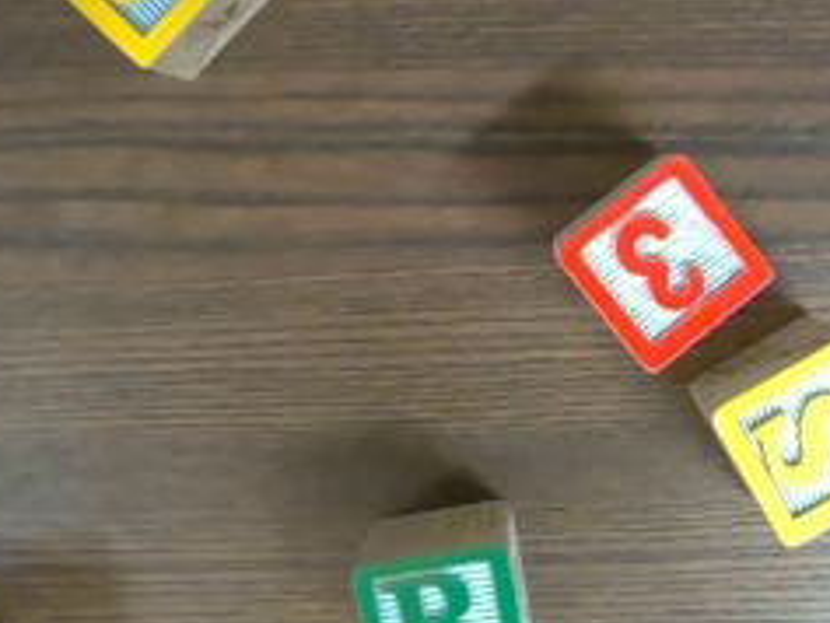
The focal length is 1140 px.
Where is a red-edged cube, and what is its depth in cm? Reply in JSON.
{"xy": [667, 267], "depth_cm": 21.1}
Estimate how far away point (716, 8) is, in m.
0.238
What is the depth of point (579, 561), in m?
0.246
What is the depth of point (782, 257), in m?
0.241
